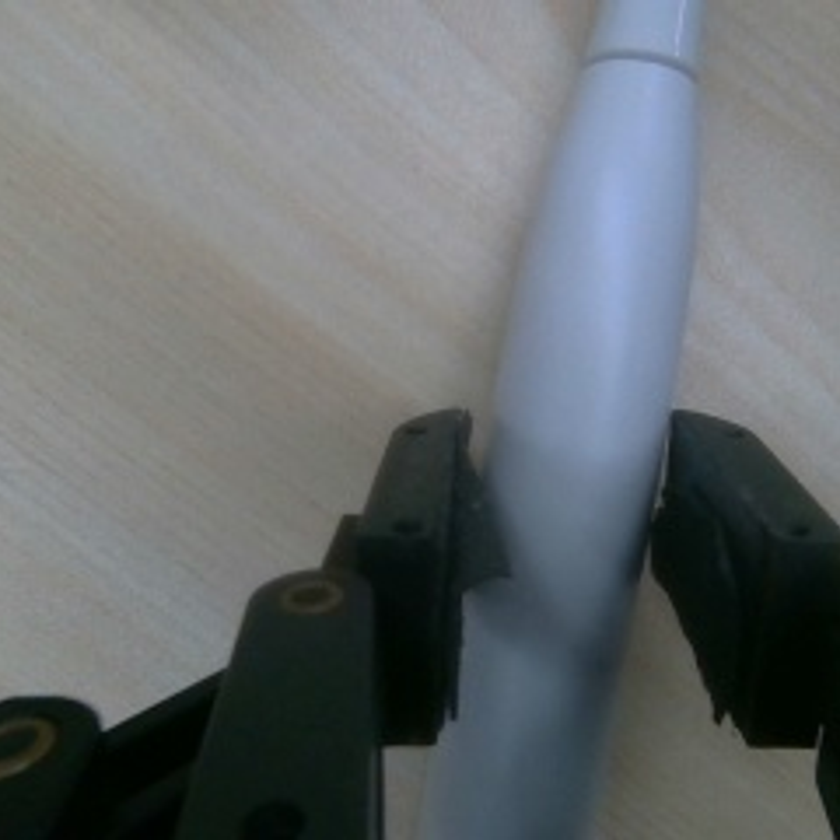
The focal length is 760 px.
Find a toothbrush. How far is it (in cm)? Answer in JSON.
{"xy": [586, 376], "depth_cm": 8.5}
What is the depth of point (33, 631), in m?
0.123
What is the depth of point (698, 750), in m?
0.126
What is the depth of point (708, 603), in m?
0.080
